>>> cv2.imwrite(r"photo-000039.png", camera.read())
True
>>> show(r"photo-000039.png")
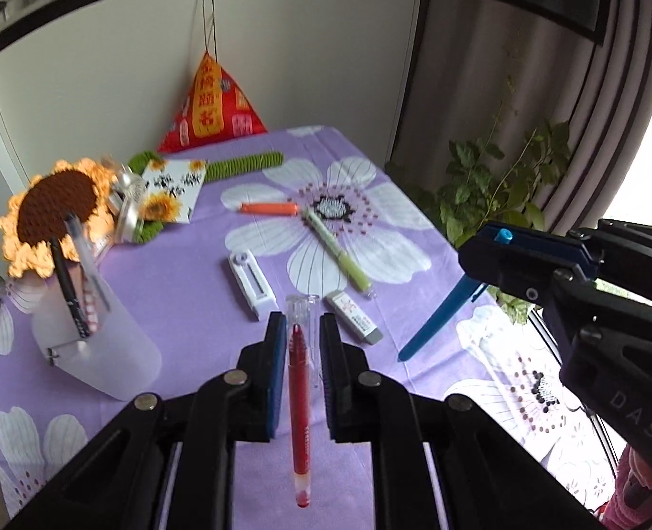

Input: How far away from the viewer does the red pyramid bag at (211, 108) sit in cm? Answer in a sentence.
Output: It's roughly 43.5 centimeters from the lens.
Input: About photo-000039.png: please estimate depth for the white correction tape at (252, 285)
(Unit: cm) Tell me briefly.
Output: Roughly 26.1 centimeters from the viewpoint.
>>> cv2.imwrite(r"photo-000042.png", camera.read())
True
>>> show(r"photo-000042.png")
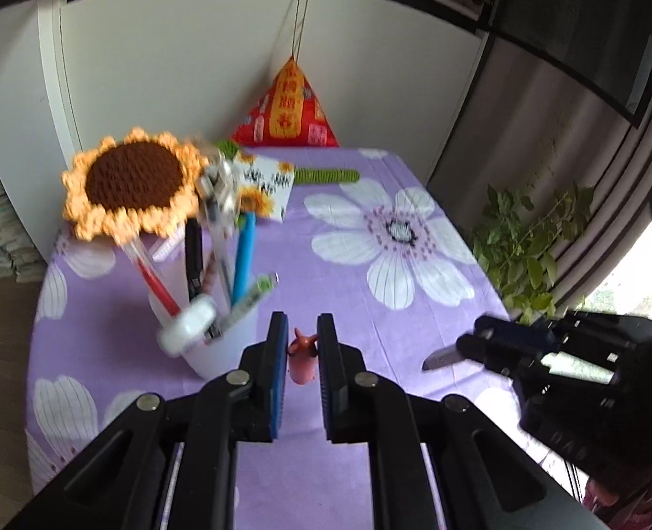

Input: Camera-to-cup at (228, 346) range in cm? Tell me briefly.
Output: Roughly 18.9 centimeters from the viewpoint.
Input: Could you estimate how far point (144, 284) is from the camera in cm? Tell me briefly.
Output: Roughly 26.9 centimeters.
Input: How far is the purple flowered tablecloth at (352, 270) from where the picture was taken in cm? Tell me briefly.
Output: Maybe 34.5 centimeters.
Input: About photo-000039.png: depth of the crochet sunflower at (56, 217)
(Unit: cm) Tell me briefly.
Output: Maybe 22.3 centimeters.
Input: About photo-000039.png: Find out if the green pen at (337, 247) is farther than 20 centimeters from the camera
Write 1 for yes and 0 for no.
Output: 1
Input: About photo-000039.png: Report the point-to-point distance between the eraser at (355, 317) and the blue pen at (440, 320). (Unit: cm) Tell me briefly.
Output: 11.8 centimeters or so.
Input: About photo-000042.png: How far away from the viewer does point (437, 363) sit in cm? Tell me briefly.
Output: Maybe 18.7 centimeters.
